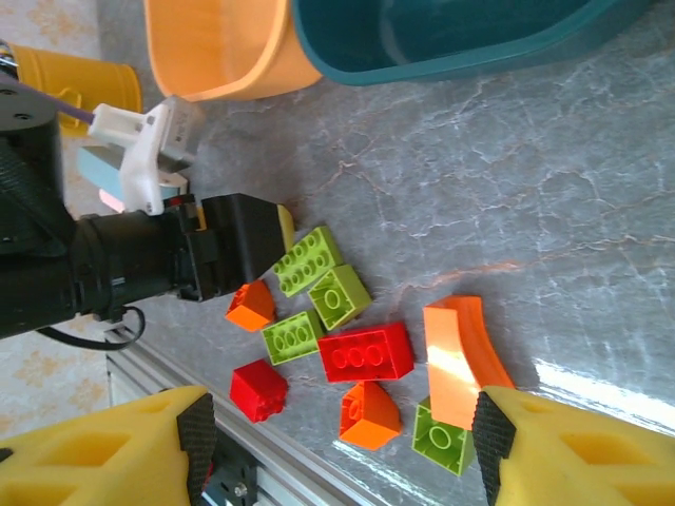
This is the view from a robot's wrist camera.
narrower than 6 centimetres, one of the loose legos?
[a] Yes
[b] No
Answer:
[a]
